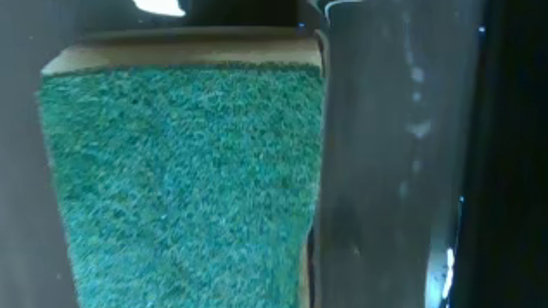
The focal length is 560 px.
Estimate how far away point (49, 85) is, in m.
0.11
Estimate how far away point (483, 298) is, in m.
0.14
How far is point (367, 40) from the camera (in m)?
0.13
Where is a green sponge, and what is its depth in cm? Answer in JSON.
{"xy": [184, 142], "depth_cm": 11.1}
